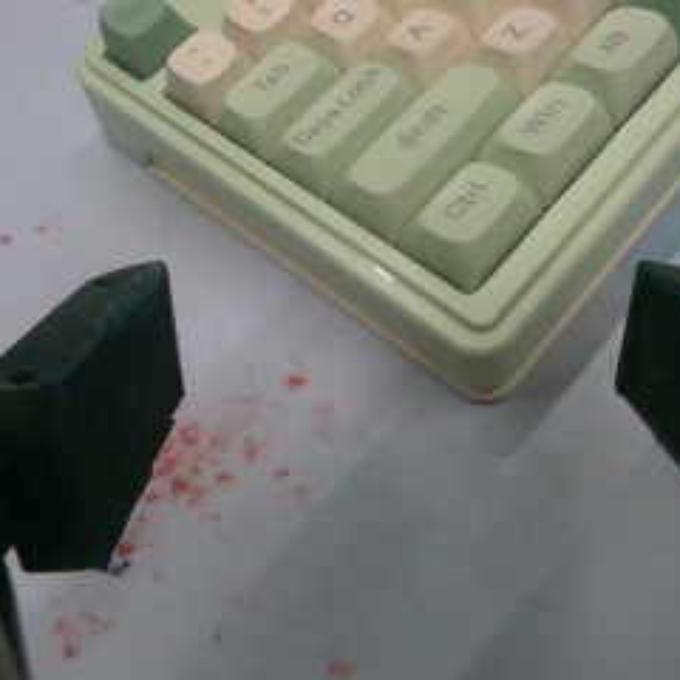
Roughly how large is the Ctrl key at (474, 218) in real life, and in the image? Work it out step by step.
Real span ≈ 2.2 cm
Endpoints: (433, 268), (512, 175)
Span in pixels = √((512 - 433)² + (268 - 175)²) = 122 px
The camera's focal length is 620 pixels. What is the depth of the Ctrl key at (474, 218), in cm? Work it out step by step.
Depth = focal length × real span / span in pixels = 620 × 2.2 / 122 = 11.2 cm
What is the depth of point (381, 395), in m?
0.13
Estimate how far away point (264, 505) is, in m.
0.13
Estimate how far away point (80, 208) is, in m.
0.18
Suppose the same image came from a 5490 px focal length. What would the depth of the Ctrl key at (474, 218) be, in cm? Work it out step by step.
Depth = focal length × real span / span in pixels = 5490 × 2.2 / 122 = 99.0 cm
